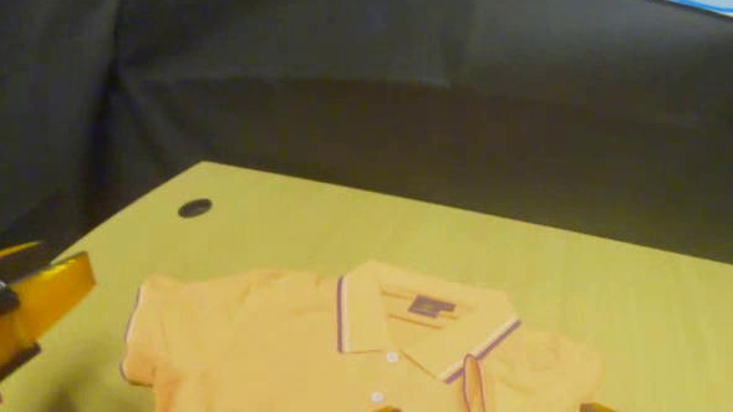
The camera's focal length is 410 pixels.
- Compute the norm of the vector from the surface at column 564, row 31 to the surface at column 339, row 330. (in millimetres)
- 431 millimetres
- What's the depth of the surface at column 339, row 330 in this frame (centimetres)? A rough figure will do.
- 33 centimetres
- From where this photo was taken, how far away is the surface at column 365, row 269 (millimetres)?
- 397 millimetres
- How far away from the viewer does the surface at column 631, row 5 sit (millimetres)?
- 329 millimetres
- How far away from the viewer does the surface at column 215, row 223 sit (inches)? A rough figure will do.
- 20 inches
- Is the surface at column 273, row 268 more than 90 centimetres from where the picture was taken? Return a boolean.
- false
